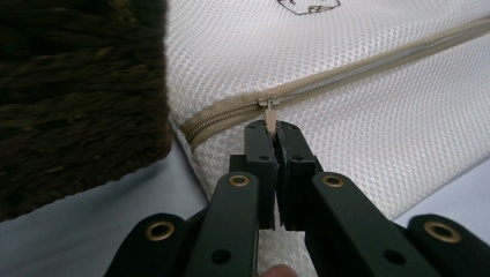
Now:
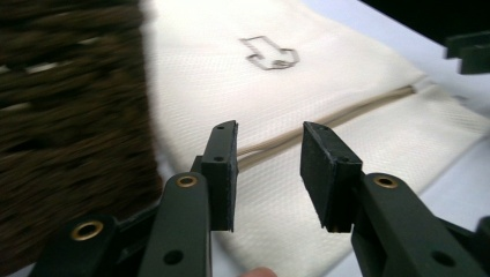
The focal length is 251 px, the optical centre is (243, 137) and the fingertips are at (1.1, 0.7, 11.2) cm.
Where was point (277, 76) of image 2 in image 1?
[314, 20]
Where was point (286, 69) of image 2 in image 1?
[324, 13]
